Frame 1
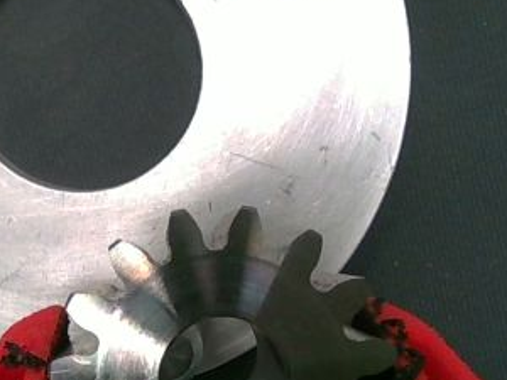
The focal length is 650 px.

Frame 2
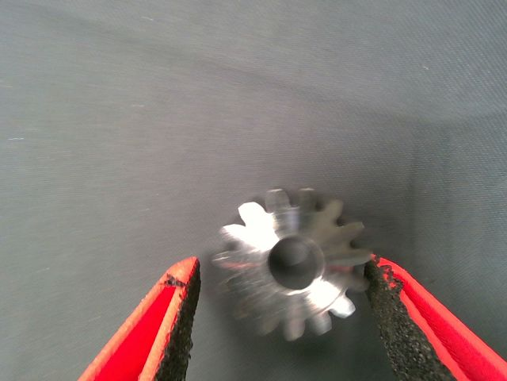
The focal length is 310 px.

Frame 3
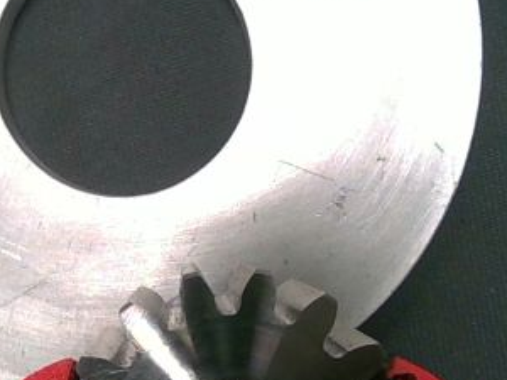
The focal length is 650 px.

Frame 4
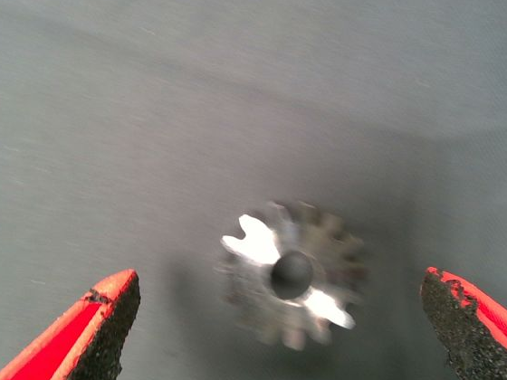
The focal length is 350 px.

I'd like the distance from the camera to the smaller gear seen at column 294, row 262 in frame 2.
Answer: It's about 0.086 m away.
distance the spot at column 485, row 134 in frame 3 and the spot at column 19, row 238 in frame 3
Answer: The distance is about 0.099 m.
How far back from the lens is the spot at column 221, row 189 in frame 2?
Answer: It's roughly 0.111 m from the lens.
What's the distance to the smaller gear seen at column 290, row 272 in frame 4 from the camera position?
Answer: Maybe 0.122 m.
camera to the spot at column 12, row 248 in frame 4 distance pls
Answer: Looks like 0.125 m.
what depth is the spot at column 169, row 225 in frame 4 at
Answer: Maybe 0.127 m.
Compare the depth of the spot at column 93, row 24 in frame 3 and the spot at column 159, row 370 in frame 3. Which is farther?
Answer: The spot at column 93, row 24 in frame 3 is farther.
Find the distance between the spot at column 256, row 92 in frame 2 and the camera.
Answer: About 0.111 m from the camera.
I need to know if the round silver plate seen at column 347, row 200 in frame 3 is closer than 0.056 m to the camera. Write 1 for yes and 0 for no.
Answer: 0
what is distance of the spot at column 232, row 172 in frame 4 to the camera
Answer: That's 0.127 m.
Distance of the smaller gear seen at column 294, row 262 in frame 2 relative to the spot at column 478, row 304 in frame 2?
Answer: My estimate is 0.079 m.
